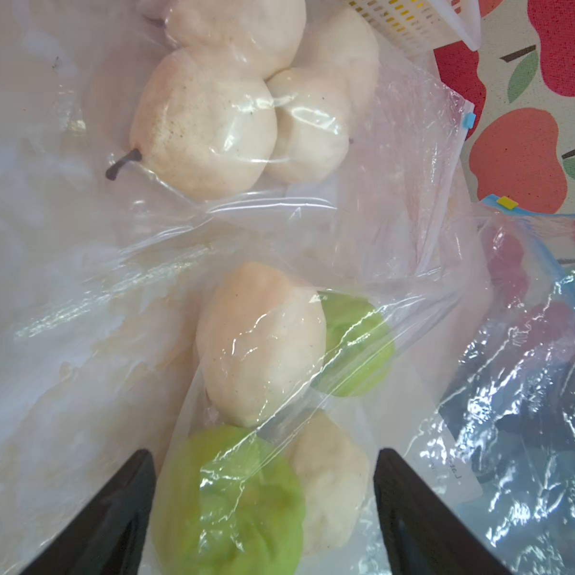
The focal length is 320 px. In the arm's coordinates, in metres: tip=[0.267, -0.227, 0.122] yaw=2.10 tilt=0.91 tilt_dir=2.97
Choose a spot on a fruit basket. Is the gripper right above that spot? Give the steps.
Fruit basket: pixel (422, 25)
Where the gripper would land: (140, 408)
Error right in the picture ≈ 0.195 m
Error up in the picture ≈ 0.294 m
Picture right, in the arm's axes = (cos(yaw), sin(yaw)) = (cos(2.10), sin(2.10)) = (-0.505, 0.863)
Picture up, in the arm's axes = (-sin(yaw), cos(yaw)) = (-0.863, -0.505)
Move = error right × picture right + error up × picture up = 0.195 × (-0.505, 0.863) + 0.294 × (-0.863, -0.505) = (-0.352, 0.020) m
New position = tip + move = (0.267, -0.227) + (-0.352, 0.020) = (-0.085, -0.207) m
Distance to move = √((-0.352)² + 0.020²) = 0.353 m
Lined up (within 0.02 m)? 0.353 ≥ 0.02, so no
